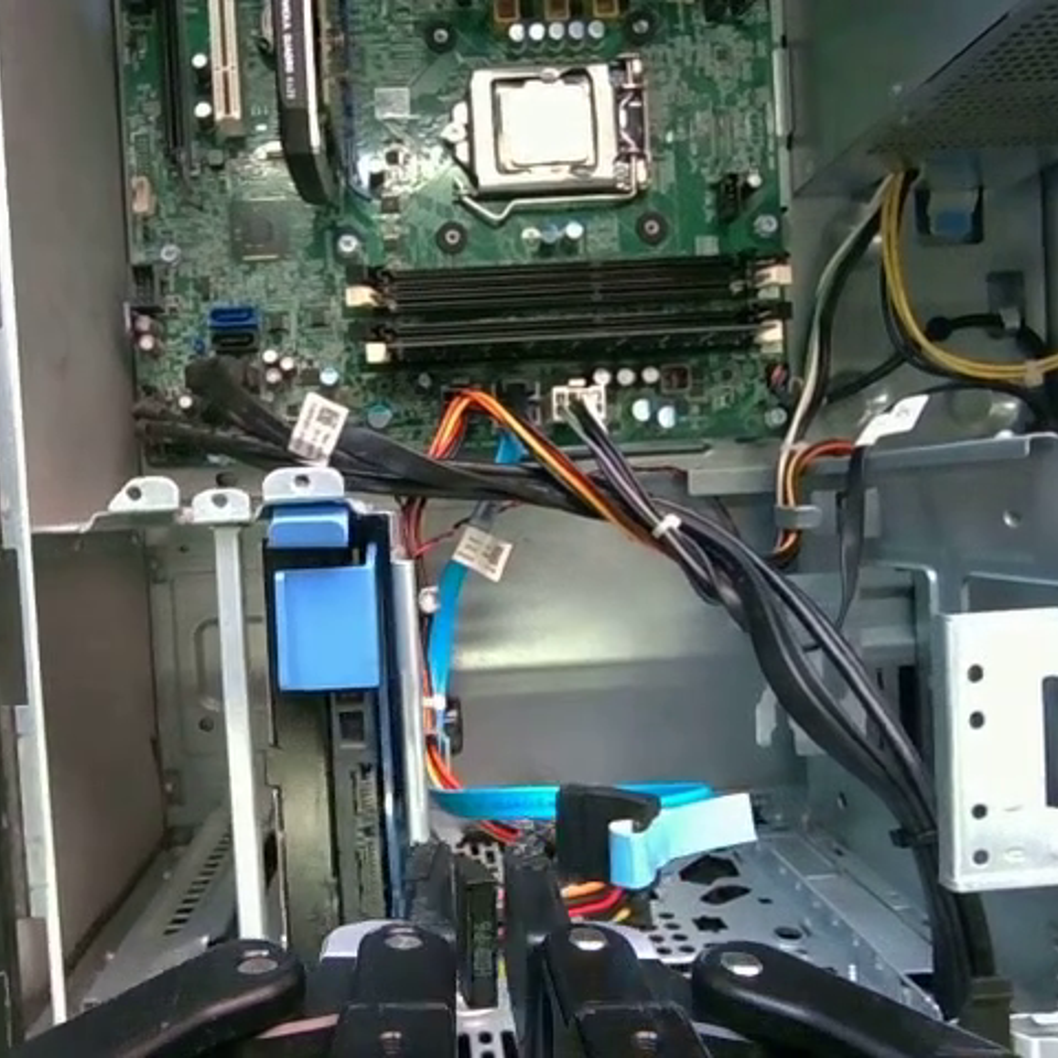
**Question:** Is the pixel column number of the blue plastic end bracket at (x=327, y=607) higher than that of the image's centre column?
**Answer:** No.

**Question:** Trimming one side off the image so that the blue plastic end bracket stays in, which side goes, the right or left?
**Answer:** Right.

